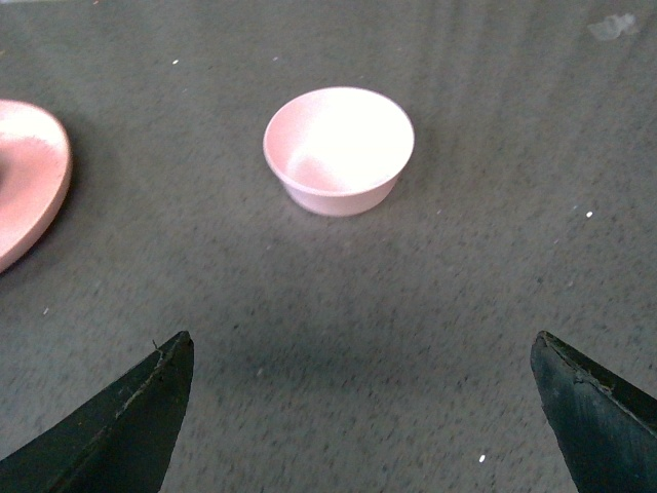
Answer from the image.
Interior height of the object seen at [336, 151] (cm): 4.8
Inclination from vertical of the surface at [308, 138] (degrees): 31
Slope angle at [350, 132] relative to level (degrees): 63
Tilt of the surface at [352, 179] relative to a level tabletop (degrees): 3
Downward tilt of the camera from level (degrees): 55
